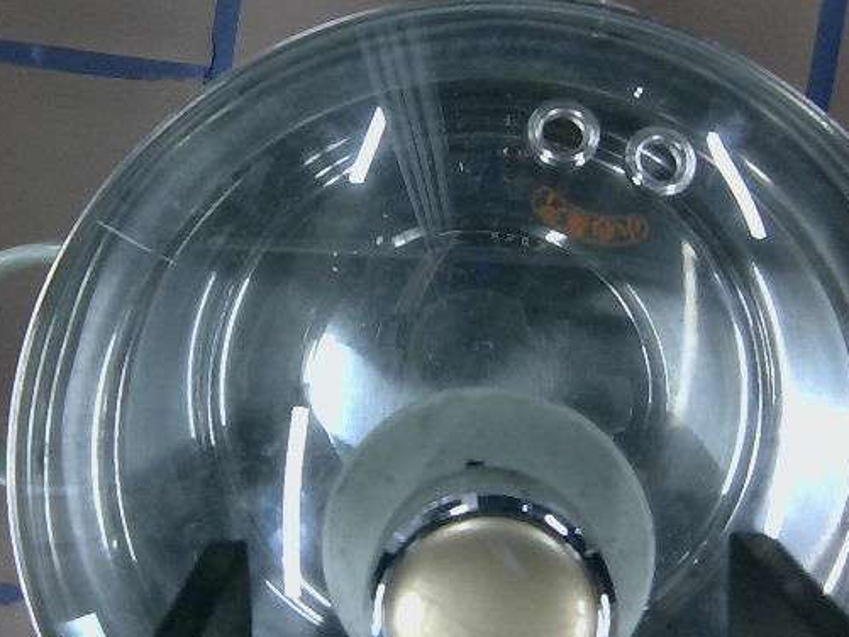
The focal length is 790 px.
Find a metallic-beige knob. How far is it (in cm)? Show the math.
Location: (487, 595)
Edge pixels: (378, 595), (602, 595)
Apparent size = 602 - 378 = 224 px
Physical size ≈ 3.8 cm
Depth = focal length * physical size / apparent size = 790 * 3.8 / 224 = 13.4 cm
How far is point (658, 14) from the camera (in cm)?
31.4
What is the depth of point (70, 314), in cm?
19.7
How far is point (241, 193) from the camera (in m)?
0.213
